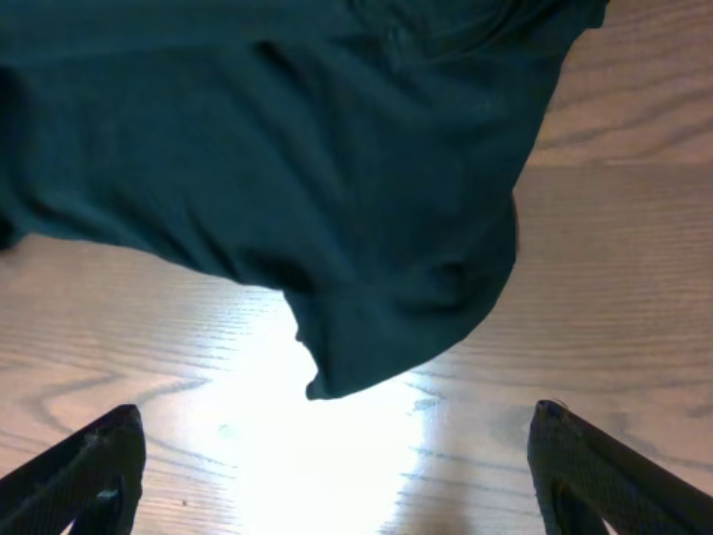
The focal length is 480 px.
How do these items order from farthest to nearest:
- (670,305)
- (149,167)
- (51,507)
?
(149,167) > (670,305) > (51,507)

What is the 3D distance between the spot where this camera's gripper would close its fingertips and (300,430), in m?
0.329

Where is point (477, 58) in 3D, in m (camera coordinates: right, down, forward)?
(0.082, -0.143, 0.333)

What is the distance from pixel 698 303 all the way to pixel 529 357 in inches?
4.65

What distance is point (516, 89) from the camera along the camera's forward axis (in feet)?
1.095

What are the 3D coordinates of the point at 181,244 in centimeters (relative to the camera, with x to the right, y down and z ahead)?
(-14.3, -1.9, 38.8)

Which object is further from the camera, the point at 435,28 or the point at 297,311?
the point at 297,311

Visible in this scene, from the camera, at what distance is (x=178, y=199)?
1.254 ft

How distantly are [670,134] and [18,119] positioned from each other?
499mm

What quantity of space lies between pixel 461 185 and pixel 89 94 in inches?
11.95

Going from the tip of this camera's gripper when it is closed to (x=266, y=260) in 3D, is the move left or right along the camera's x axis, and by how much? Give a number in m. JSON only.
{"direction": "left", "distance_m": 0.067}

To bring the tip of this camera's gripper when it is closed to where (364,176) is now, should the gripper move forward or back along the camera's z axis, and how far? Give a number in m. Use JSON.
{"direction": "forward", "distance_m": 0.263}

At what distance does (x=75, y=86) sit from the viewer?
0.378m

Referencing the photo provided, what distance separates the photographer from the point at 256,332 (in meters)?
0.394

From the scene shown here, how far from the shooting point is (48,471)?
66 millimetres

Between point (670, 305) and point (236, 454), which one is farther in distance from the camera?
point (236, 454)

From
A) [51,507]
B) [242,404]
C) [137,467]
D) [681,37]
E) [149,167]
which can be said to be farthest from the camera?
[242,404]

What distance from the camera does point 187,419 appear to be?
1.374 ft

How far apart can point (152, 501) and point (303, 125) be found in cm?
36.8

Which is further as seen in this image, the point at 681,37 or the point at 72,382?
the point at 72,382

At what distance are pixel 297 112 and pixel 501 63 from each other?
14.6cm

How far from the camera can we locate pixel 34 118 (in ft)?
1.272

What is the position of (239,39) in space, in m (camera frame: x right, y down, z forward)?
(-0.087, -0.170, 0.353)

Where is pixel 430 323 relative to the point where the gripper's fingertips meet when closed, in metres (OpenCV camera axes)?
(0.060, 0.007, 0.271)

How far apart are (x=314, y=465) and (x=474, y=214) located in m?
0.246

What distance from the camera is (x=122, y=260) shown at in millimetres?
401

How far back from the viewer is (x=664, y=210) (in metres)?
0.336
